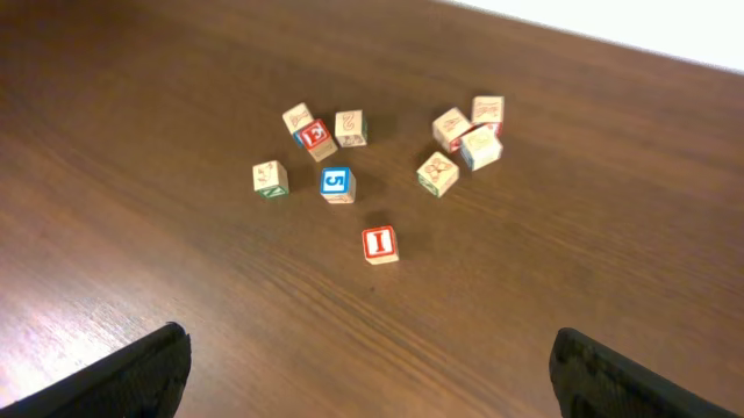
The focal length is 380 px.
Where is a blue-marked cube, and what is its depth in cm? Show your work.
Position in the image: (337, 178)
Endpoints: (321, 185), (356, 185)
Size in pixels = 356 - 321 = 35 px
Actual size ≈ 3.7 cm
Depth = focal length · actual size / size in pixels = 380 · 3.7 / 35 = 40.2 cm
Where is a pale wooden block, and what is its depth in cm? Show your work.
Position in the image: (437, 173)
Endpoints: (425, 188), (450, 160)
Size in pixels = √((450 - 425)² + (188 - 160)²) = 38 px
Actual size ≈ 3.7 cm
Depth = focal length · actual size / size in pixels = 380 · 3.7 / 38 = 37.0 cm
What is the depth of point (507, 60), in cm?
43.9
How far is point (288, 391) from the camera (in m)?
0.37
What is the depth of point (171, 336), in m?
0.09
